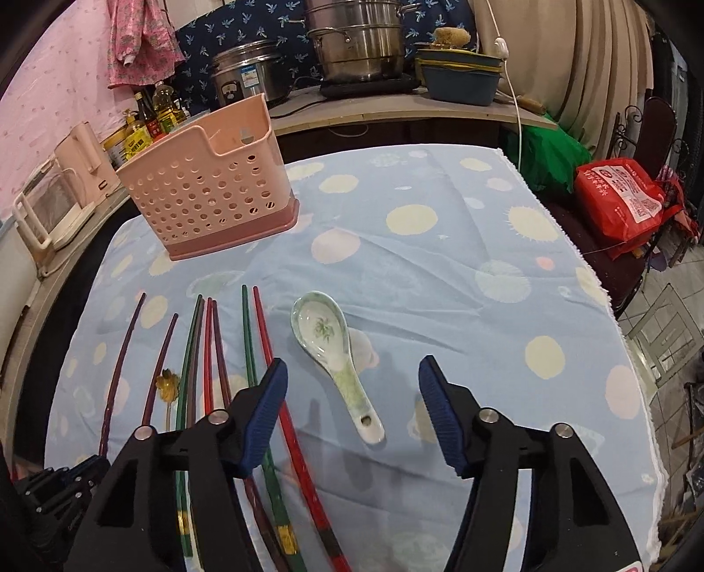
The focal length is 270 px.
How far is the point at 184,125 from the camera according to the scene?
24.02 inches

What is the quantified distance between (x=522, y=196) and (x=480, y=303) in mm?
193

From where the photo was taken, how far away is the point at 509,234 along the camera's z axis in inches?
9.22

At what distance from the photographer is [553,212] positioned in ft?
2.152

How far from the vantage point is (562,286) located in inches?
7.37

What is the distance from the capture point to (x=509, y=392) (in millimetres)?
148

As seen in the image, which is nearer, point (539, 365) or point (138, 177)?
point (539, 365)

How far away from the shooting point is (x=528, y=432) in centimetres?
6.7

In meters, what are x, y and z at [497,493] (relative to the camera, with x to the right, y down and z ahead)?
(0.033, 0.046, 0.044)

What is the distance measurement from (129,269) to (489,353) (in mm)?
472

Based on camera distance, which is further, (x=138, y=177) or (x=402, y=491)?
(x=138, y=177)

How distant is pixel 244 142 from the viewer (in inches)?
9.97

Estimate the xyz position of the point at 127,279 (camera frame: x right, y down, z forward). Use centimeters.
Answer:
(-33.5, -2.5, 30.0)

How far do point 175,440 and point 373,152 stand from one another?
43.4 cm

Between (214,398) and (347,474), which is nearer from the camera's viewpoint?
(347,474)

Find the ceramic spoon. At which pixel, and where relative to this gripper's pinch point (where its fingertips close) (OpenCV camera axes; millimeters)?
(335, 352), offset (-14, 2, 55)

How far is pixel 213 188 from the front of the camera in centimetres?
23.4

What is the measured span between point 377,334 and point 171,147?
0.827ft
